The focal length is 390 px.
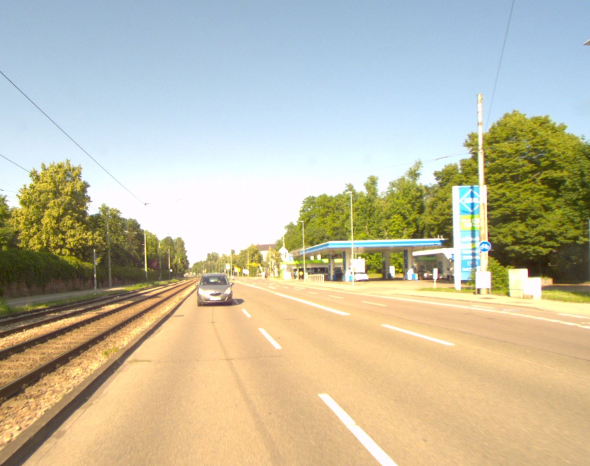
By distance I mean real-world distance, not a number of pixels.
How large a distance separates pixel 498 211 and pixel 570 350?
107 ft

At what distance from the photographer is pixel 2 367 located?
6.47m

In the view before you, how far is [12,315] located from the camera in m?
13.7

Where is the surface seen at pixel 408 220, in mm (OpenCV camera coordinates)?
(20806, -2055, 84594)

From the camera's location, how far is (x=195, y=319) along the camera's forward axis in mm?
13967

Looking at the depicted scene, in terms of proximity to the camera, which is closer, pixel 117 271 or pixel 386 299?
pixel 386 299

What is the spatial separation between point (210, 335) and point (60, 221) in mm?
38856

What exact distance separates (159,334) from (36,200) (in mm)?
39717

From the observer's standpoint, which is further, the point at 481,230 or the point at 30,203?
the point at 30,203

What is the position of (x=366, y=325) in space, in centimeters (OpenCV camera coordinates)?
(203, 287, 1250)

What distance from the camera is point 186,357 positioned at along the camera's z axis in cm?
740

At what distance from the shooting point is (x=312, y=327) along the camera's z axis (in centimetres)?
1209

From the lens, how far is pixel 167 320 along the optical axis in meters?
13.3

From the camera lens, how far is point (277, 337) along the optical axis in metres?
10.0

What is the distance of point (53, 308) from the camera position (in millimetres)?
17680

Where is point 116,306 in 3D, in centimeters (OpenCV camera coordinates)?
(-1008, 407, 1998)

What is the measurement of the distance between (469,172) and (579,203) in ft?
62.4

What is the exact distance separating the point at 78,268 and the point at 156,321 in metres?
27.6

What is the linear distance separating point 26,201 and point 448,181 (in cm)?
4806

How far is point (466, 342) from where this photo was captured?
970 centimetres

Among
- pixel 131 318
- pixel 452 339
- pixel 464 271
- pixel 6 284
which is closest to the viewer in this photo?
pixel 452 339

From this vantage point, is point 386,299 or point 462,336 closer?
point 462,336

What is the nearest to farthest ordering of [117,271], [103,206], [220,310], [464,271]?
[220,310] → [464,271] → [117,271] → [103,206]
